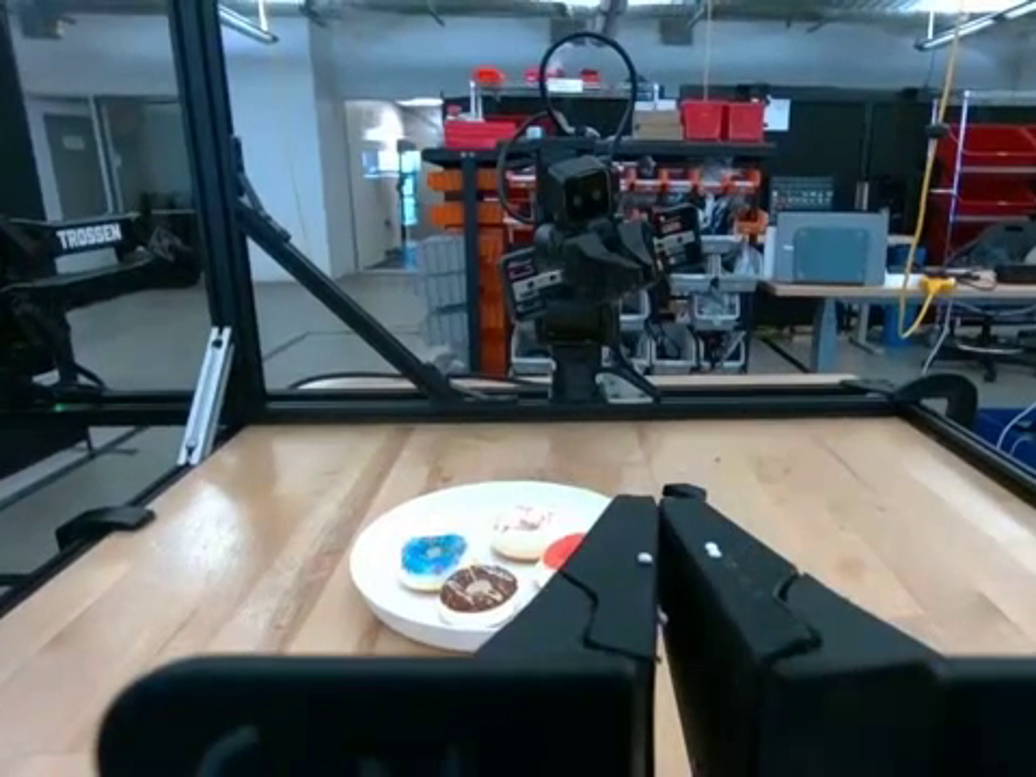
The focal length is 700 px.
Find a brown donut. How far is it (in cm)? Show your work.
Location: (480, 585)
Opposite edges: (443, 589), (516, 589)
Apparent size = 516 − 443 = 73 px
Real size ≈ 4.4 cm
Depth = focal length × real size ÷ apparent size = 700 × 4.4 ÷ 73 = 42.2 cm
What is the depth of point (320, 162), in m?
4.605
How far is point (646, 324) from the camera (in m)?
2.022
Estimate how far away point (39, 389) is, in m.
0.740
